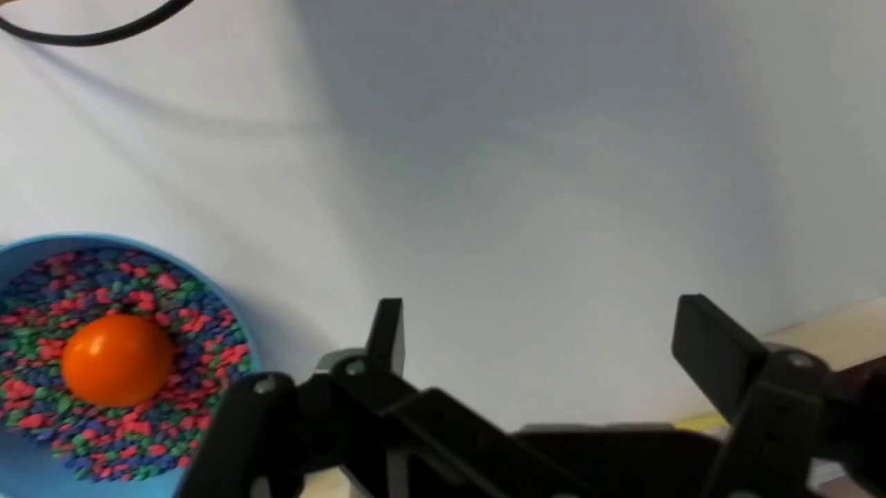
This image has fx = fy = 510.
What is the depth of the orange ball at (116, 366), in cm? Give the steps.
Real size ≈ 4.9 cm
Opposite edges: (116, 315), (116, 407)
Size in pixels = 407 − 315 = 92 px
Distance = focal length × real size / size in pixels = 510 × 4.9 / 92 = 27.2 cm
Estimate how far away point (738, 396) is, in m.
0.13
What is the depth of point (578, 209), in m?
0.36
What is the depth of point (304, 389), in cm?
11.4
